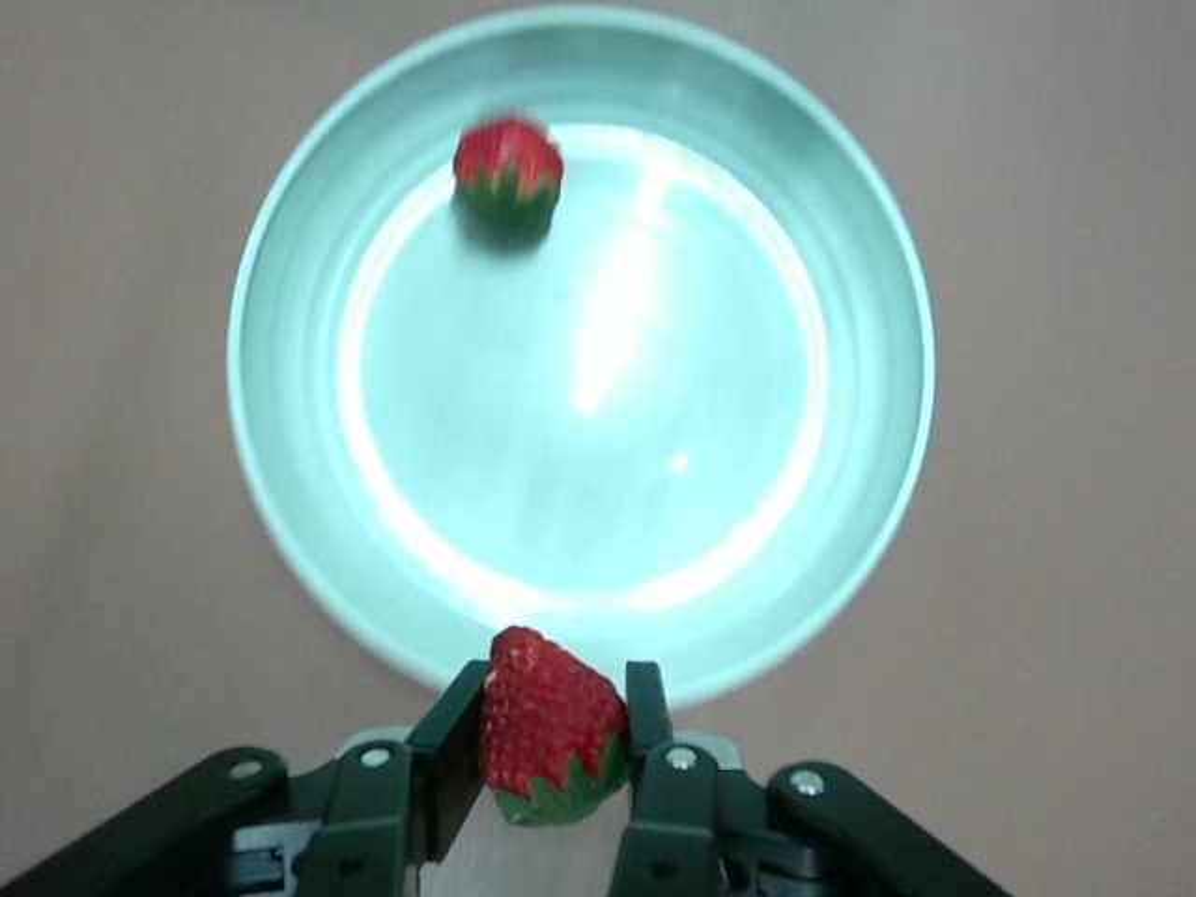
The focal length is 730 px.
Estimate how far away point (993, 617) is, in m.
0.236
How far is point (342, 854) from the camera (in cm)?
8.7
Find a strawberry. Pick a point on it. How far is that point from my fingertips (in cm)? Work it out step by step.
Where the fingertips would meet: at (558, 730), depth: about 16.4 cm
Strawberry: at (554, 714), depth: about 12.9 cm
Forward = object depth - fingertip depth = 12.9 - 16.4 = -3.5 cm
Right of the fingertips: about 0.1 cm
Down from the fingertips: about -1.6 cm
Distance = sqrt(forward^2 + right^2 + down^2) = sqrt((-3.5)^2 + 0.1^2 + (-1.6)^2) = 3.8 cm
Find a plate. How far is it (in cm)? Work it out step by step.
Pixel: (628, 434)
Edge pixels: (231, 323), (931, 381)
Size in pixels = sqrt((931 - 231)^2 + (381 - 323)^2) = 702 px
Real size: about 19.7 cm
Depth = focal length * real size / size in pixels = 730 * 19.7 / 702 = 20.5 cm
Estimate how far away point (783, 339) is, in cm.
22.8
